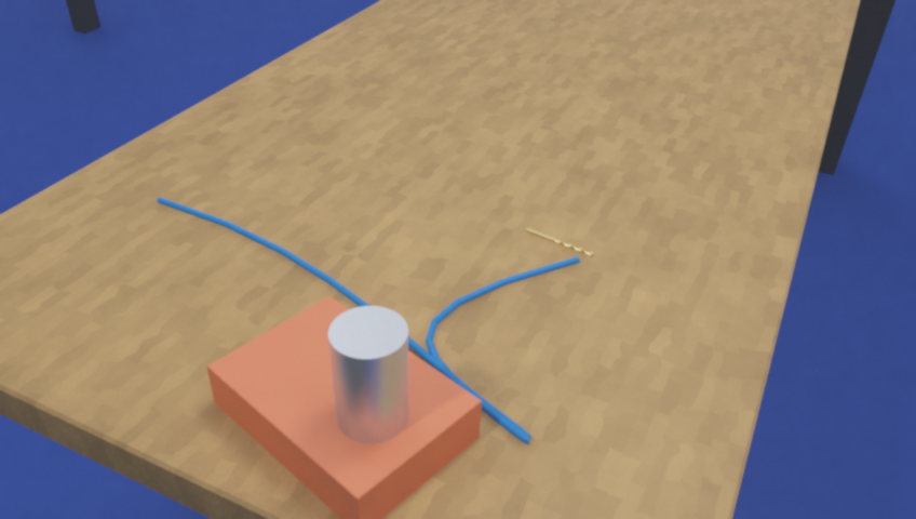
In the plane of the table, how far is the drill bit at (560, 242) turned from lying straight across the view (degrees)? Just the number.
34

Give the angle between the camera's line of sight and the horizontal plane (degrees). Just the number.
37

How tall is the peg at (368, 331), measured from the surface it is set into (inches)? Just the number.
2.2

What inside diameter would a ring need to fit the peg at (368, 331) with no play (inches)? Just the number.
1.4

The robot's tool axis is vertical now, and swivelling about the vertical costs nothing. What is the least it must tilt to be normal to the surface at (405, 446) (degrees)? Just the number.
0

